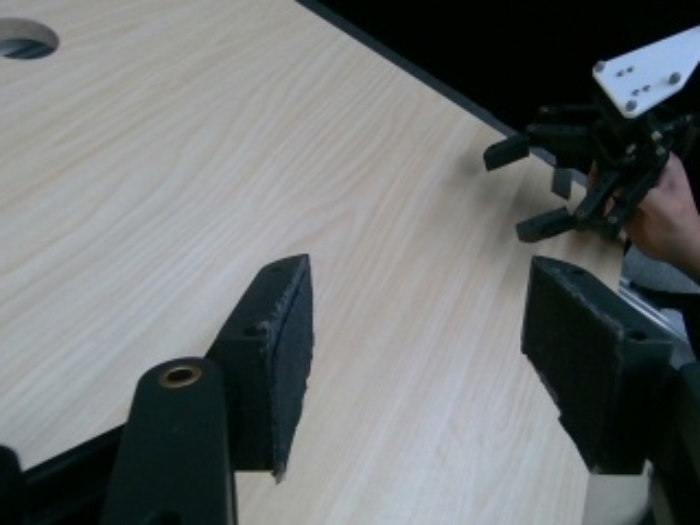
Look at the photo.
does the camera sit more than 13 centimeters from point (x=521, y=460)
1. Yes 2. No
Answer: 1.
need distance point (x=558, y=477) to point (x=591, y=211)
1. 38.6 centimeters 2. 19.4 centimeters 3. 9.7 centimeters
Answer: 2.
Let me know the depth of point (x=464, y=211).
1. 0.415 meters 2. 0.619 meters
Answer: 1.
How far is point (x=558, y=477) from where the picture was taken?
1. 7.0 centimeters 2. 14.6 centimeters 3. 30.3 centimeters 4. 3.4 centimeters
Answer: 3.
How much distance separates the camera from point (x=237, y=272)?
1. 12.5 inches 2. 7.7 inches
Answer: 1.
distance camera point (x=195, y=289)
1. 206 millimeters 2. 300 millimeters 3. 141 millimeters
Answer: 2.
